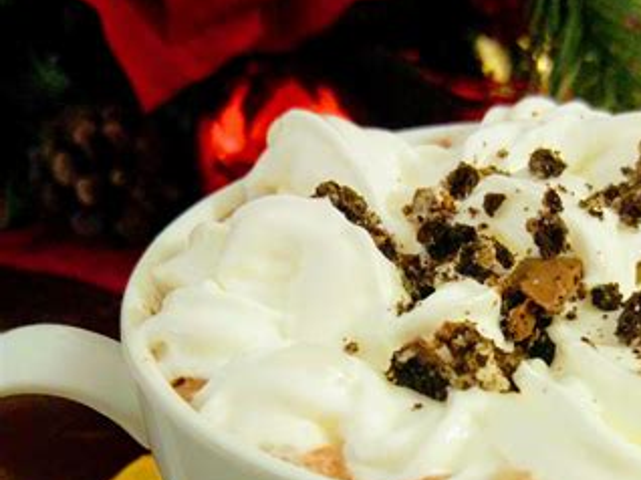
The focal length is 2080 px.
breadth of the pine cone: 3.4 cm.
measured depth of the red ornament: 40.9 cm.
